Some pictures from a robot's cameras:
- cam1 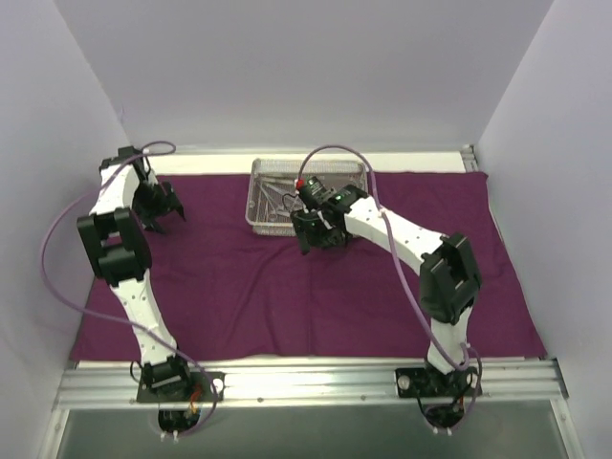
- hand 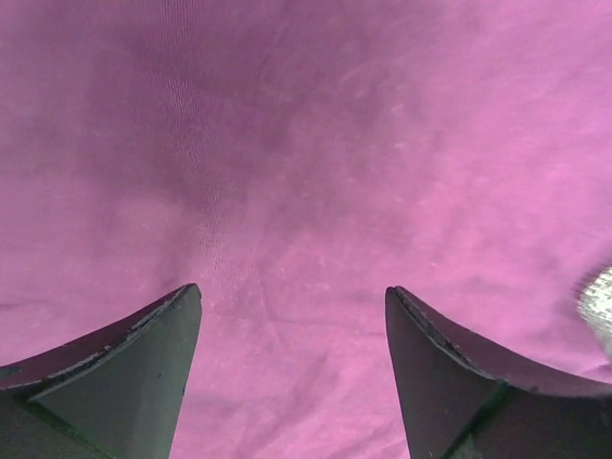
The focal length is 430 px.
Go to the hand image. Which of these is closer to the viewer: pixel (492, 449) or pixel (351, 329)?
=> pixel (492, 449)
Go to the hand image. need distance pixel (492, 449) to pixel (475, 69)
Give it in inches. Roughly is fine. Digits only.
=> 5
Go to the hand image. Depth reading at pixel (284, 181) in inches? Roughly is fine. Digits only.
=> 7
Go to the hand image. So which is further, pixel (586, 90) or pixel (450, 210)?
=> pixel (450, 210)
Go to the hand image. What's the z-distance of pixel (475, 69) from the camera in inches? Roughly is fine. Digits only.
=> 6
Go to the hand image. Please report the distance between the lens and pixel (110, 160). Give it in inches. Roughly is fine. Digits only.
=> 6
